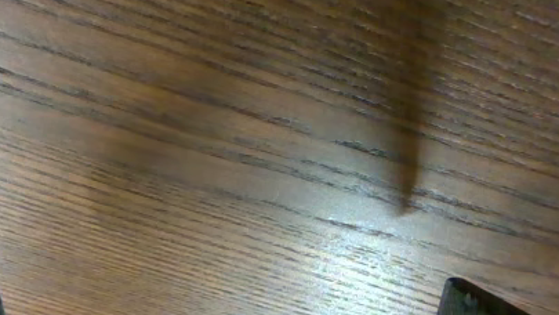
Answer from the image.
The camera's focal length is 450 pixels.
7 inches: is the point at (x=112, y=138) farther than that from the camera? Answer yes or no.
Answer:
No.
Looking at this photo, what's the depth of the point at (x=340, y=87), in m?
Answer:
Roughly 0.092 meters.
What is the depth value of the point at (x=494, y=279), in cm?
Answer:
Roughly 12.4 centimeters.
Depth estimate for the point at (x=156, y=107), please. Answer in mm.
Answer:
Roughly 91 millimeters.
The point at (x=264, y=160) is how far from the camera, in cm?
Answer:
Roughly 10.0 centimeters.
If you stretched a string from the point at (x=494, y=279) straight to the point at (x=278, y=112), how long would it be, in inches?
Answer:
Roughly 3.0 inches.
